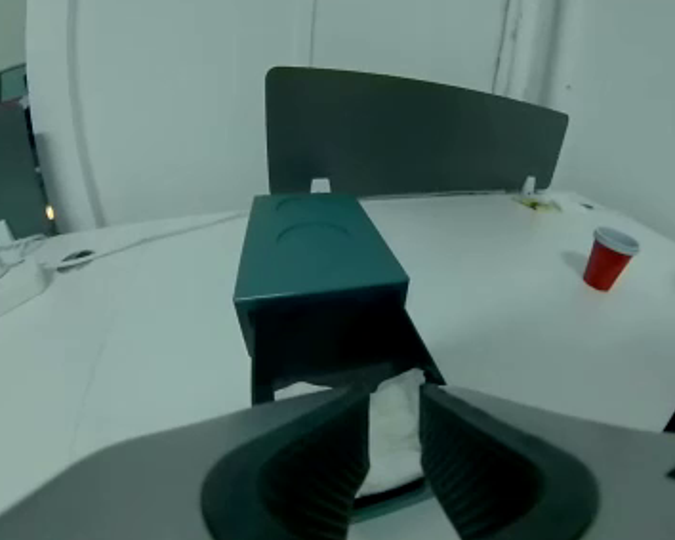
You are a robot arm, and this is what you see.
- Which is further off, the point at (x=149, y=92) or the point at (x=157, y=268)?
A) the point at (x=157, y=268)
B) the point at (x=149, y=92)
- B)
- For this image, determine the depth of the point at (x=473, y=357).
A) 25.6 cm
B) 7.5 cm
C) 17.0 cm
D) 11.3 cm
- A)
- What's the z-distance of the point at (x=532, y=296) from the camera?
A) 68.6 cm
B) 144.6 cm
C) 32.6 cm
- C)
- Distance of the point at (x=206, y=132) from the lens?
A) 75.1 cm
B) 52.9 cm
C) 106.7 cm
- B)
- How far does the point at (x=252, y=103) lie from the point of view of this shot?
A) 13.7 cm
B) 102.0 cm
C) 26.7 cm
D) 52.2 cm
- D)
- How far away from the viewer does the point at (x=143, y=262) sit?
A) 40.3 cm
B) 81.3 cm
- A)
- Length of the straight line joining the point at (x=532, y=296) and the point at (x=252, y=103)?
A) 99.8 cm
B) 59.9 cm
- B)
